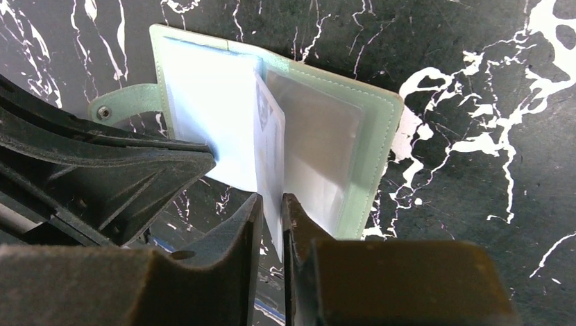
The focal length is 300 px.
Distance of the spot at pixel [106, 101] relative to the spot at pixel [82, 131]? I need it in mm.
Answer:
Around 52mm, point to point.
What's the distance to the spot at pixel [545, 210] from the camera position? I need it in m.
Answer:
Its depth is about 0.141m.
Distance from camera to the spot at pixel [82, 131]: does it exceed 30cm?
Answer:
no
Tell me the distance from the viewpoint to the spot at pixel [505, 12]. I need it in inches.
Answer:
The camera is 4.3in from the spot at pixel [505, 12].
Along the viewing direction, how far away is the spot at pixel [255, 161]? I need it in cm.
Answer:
Estimated at 20.6cm.
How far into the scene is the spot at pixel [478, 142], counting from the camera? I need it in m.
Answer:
0.138m, roughly.
